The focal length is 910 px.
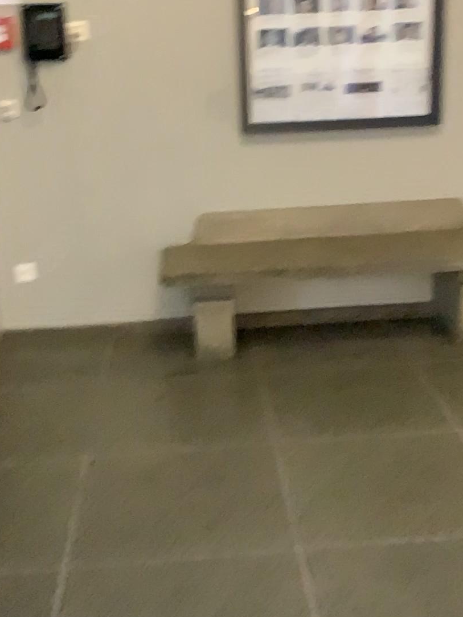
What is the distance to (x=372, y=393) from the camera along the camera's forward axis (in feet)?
12.6

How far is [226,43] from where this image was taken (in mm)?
4199

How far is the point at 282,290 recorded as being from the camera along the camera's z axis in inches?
172

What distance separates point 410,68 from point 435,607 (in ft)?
8.76

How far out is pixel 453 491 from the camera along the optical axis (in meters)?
3.01

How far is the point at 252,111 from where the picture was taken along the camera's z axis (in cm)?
429

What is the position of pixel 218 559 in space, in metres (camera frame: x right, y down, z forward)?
(-0.04, 0.73, 2.71)

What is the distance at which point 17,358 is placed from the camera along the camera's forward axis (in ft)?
14.3

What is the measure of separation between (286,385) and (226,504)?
40.6 inches

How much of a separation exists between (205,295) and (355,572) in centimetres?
181

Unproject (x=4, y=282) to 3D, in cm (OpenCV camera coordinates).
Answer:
(-111, -13, 448)

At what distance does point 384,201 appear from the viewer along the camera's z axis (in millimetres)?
4494

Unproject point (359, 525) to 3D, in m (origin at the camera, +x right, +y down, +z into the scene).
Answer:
(0.39, 0.67, 2.85)

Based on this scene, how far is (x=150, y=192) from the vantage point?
14.4ft

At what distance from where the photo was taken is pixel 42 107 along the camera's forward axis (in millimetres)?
4239
